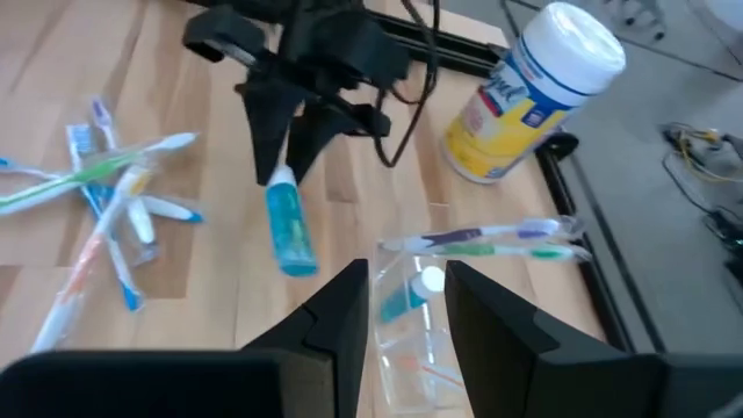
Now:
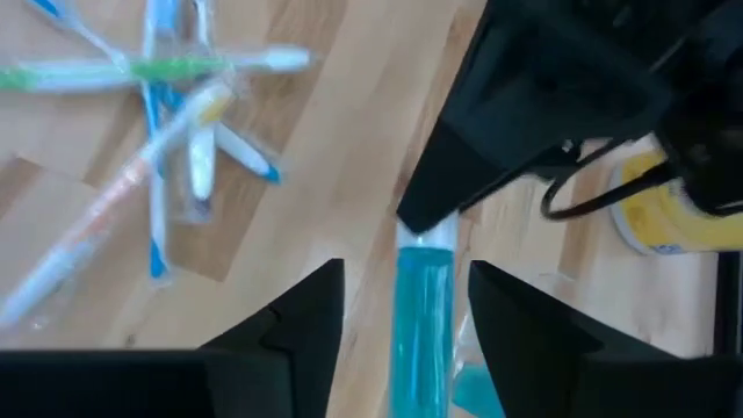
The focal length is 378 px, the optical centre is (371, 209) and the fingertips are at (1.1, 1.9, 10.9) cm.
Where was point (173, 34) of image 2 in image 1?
[92, 150]
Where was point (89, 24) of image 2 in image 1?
[28, 164]
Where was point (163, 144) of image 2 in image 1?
[109, 217]
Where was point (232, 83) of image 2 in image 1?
[145, 164]
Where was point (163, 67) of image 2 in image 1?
[92, 171]
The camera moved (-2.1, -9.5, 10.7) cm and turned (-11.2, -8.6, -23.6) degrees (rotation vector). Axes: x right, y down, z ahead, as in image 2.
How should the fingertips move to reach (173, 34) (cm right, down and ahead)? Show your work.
Same point in image 1: (92, 150)
Lens distortion: small
Without the rotation = (92, 150) rotated by (11.2, 8.6, 23.6) degrees = (212, -15)
Parallax in y = -15 − 34 = -49 px
Pixels from centre = -15 − 209 = -224 px
Depth = (focal length × move down − pixels from centre × move ahead) ÷ parallax = (378 × (-9.5) − (-224) × 10.7) ÷ (-49) = (-3591 − (-2396.8)) ÷ (-49) = -1194.2 ÷ (-49) = 24.4 cm
Right of the camera ≈ -12.9 cm
Down from the camera ≈ -11.4 cm
From the fingertips = (right, down, depth) − fingertips = (-12.9, -11.4, 24.4) − (1.1, 1.9, 10.9) = (-14.0, -13.3, 13.5) cm
Between the fingers? no
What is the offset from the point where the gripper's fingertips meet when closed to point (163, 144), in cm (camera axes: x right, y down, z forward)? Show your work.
Same point in image 1: (109, 217)
Lens distortion: small
Without the rotation = (109, 217) rotated by (11.2, 8.6, 23.6) degrees = (208, 56)
Parallax in y = 56 − 144 = -88 px
Pixels from centre = 56 − 209 = -153 px
Depth = (focal length × move down − pixels from centre × move ahead) ÷ parallax = (378 × (-9.5) − (-153) × 10.7) ÷ (-88) = (-3591 − (-1637.1)) ÷ (-88) = -1953.9 ÷ (-88) = 22.2 cm
Right of the camera = (x − centre x) × depth ÷ focal length = (163 − 371) × 22.2 ÷ 378 = -12.2 cm
Down from the camera = (y − centre y) × depth ÷ focal length = (144 − 209) × 22.2 ÷ 378 = -3.8 cm
From the fingertips = (right, down, depth) − fingertips = (-12.2, -3.8, 22.2) − (1.1, 1.9, 10.9) = (-13.3, -5.7, 11.3) cm
Between the fingers? no
